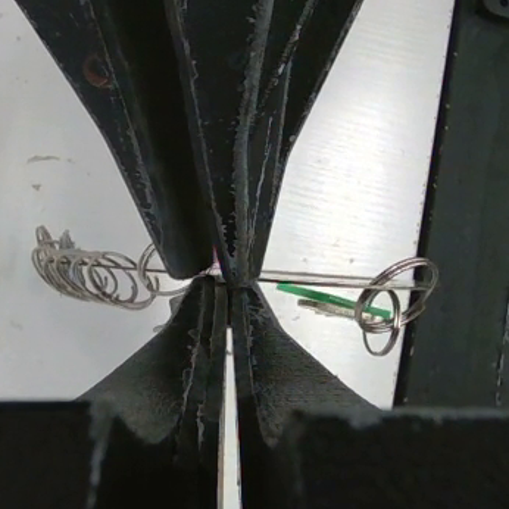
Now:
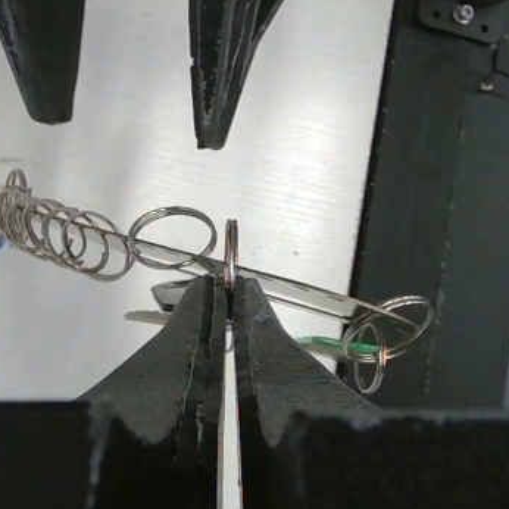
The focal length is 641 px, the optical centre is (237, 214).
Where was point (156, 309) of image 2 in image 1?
hidden
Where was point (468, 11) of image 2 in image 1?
out of view
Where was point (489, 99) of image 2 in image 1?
out of view
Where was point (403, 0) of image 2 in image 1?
out of view
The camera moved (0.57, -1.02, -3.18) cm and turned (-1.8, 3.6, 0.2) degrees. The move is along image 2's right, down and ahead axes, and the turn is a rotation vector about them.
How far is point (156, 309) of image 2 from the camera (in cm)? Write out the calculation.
Match in image 1: hidden, so can't triangulate
Depth by eye ≈ 40.7 cm
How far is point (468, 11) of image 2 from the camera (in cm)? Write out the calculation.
Match in image 1: out of view, so can't triangulate
Depth by eye ≈ 45.7 cm
